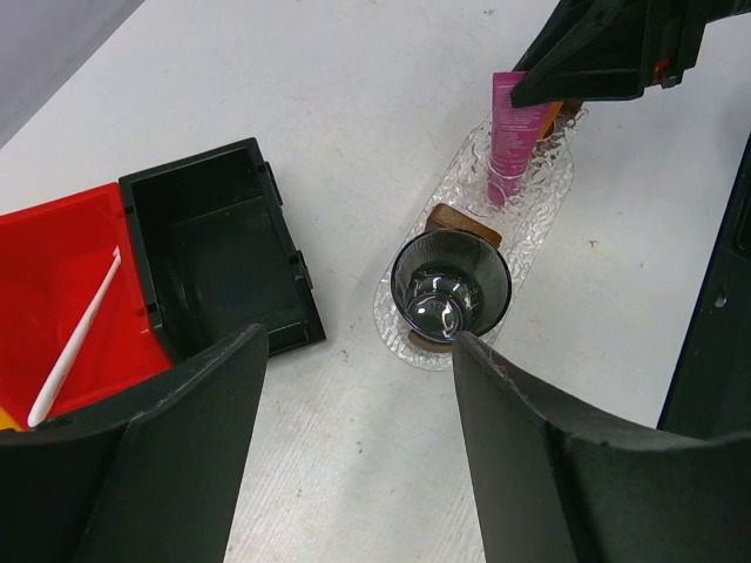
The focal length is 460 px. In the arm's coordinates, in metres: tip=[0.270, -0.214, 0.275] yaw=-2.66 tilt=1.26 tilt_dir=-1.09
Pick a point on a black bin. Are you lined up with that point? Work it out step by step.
Black bin: pixel (223, 269)
Spot straight below the gripper: (371, 419)
Offset right in the picture ≈ -0.141 m
Offset up in the picture ≈ 0.136 m
Picture right, in the arm's axes = (cos(yaw), sin(yaw)) = (cos(-2.66), sin(-2.66)) = (-0.886, -0.463)
Picture up, in the arm's axes = (-sin(yaw), cos(yaw)) = (0.463, -0.886)
Move = offset right × picture right + offset up × picture up = -0.141 × (-0.886, -0.463) + 0.136 × (0.463, -0.886) = (0.188, -0.055) m
New position = tip + move = (0.270, -0.214) + (0.188, -0.055) = (0.458, -0.269) m
Distance to move = √(0.188² + (-0.055)²) = 0.196 m
Lined up (within 0.02 m)? 0.196 ≥ 0.02, so no
